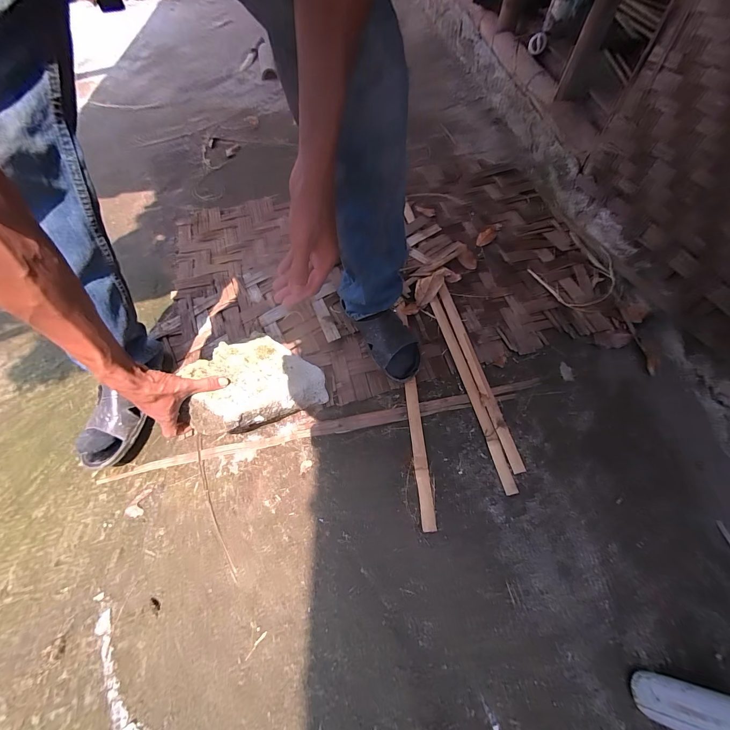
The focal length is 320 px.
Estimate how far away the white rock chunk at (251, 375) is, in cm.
59.1
